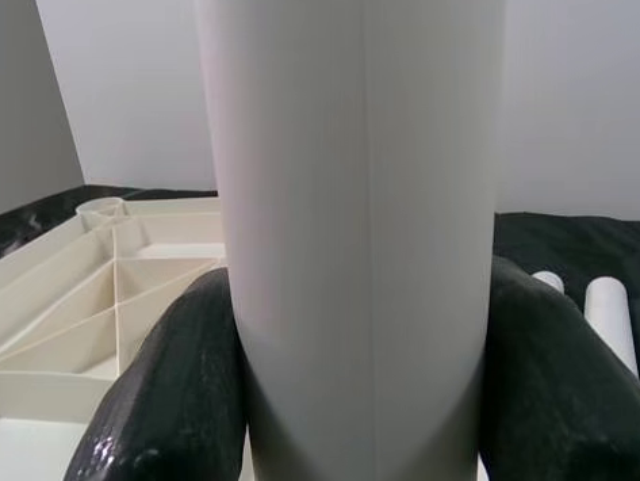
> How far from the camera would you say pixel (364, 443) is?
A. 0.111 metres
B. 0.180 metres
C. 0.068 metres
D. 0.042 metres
C
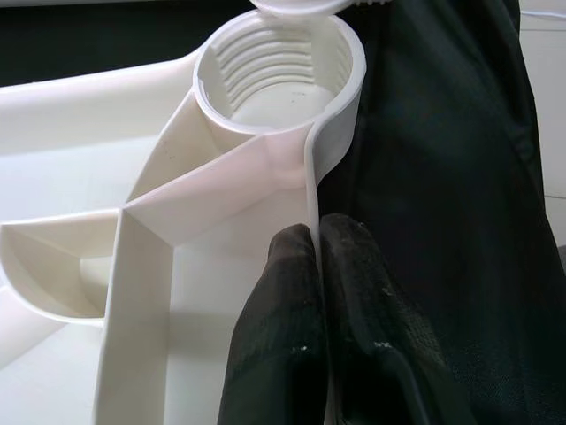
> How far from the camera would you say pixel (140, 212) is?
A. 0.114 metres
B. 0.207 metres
A
